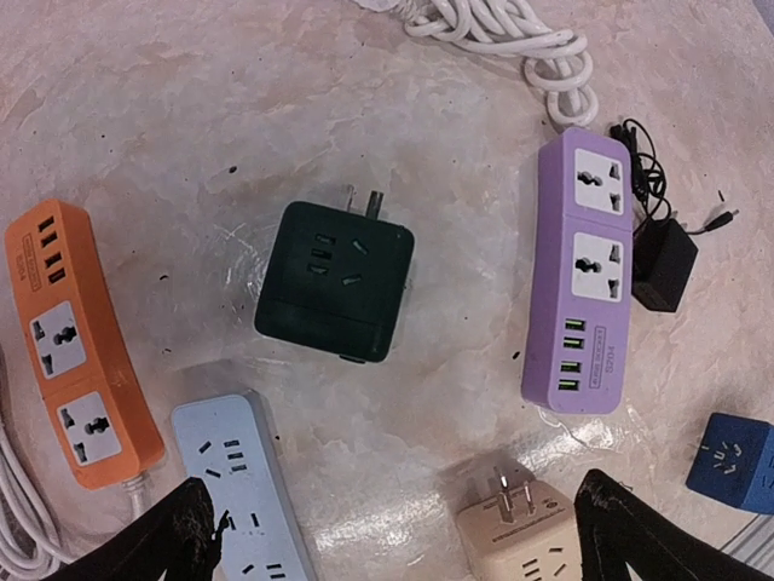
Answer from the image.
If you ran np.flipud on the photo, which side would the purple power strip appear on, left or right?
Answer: Right
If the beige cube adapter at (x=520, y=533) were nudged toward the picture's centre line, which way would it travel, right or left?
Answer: Left
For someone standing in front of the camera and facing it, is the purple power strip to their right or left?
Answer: Left
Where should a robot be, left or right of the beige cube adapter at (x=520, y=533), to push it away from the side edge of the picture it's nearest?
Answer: Right
